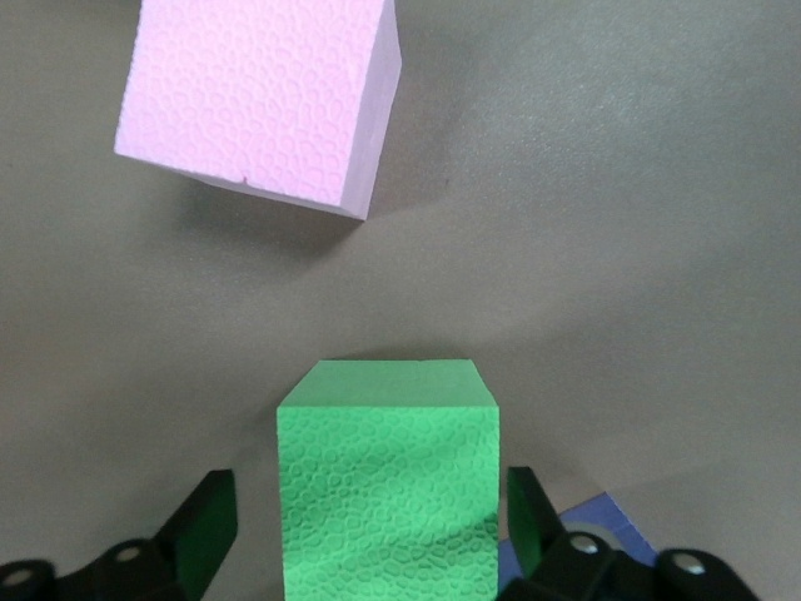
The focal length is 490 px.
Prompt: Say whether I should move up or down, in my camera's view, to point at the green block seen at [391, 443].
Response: up

